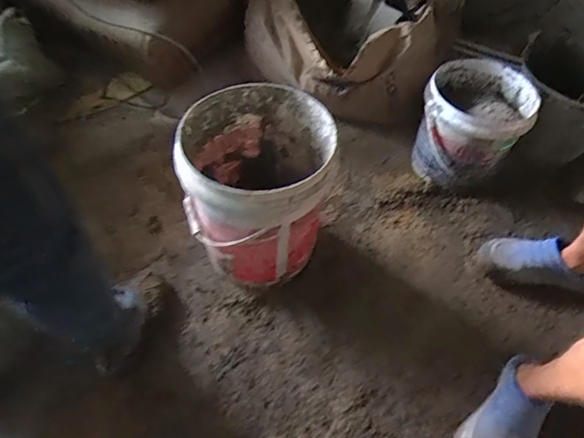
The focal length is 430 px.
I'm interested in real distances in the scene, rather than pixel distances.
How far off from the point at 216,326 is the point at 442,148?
686mm

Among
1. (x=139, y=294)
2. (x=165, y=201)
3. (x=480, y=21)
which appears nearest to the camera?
(x=139, y=294)

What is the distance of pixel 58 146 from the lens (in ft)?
4.090

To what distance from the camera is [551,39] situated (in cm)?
150.9

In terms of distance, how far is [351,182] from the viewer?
1.195 metres

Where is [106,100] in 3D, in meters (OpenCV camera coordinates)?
(-0.554, -0.356, 1.284)

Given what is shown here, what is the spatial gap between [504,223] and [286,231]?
2.137 ft

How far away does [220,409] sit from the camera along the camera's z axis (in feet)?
2.687

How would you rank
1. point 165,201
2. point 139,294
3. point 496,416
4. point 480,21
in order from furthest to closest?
point 480,21 > point 165,201 > point 139,294 > point 496,416

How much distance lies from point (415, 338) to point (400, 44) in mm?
724

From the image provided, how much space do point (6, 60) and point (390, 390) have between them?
1109mm

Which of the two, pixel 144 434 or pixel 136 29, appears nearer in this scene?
pixel 144 434

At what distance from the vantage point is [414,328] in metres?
0.936

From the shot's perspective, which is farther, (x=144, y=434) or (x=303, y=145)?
(x=303, y=145)

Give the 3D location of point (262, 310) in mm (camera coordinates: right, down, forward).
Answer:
(-65, 201, 941)

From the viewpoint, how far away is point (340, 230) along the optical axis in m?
1.083

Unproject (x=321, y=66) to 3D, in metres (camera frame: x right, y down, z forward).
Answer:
(0.074, -0.391, 1.098)

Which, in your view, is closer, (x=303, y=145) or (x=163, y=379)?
(x=163, y=379)

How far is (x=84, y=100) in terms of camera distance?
125.9 cm

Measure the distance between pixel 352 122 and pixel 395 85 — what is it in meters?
0.167

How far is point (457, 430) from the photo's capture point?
2.587ft

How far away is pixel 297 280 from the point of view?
997 mm

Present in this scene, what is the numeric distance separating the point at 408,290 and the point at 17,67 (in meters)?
1.066
